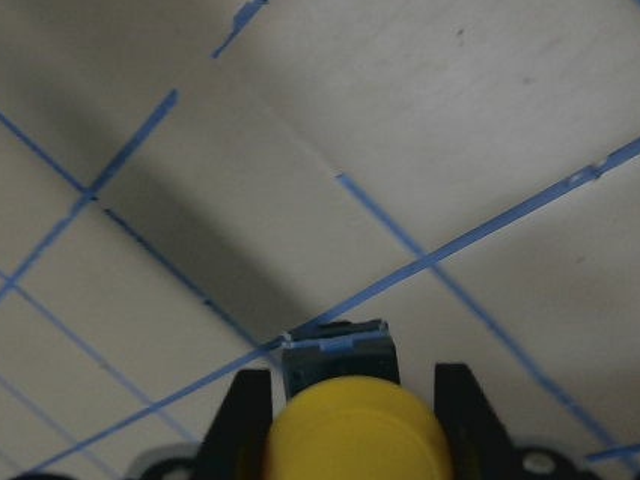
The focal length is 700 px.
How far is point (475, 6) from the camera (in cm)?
43.7
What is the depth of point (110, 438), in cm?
99.1
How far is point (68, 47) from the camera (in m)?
0.582
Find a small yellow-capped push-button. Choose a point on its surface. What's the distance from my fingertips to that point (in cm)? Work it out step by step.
Where the fingertips would meet: at (348, 408), depth ≈ 16.0 cm
Small yellow-capped push-button: at (356, 444), depth ≈ 13.5 cm
Ahead = object depth − fingertip depth = 13.5 − 16.0 = -2.5 cm
Right of the fingertips ≈ 0.0 cm
Down from the fingertips ≈ -0.2 cm
Total distance = √(ahead² + right² + down²) = √((-2.5)² + 0.0² + (-0.2)²) = 2.5 cm
